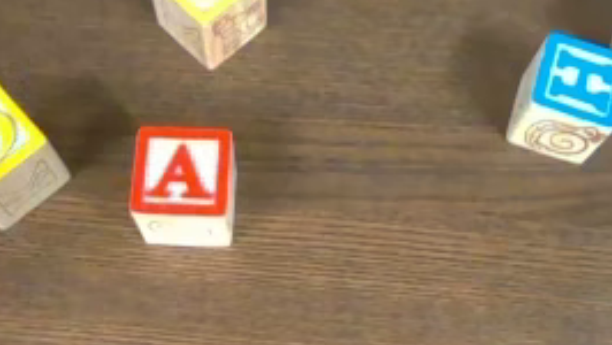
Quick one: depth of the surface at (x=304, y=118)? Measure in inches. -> That's 11.1in.
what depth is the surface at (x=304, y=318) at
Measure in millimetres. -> Approximately 251mm.
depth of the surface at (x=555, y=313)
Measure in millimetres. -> Roughly 255mm.
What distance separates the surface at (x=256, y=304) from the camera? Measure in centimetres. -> Around 25.3cm.
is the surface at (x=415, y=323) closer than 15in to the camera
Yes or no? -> Yes
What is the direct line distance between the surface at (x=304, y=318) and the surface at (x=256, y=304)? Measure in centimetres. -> Around 1.7cm.
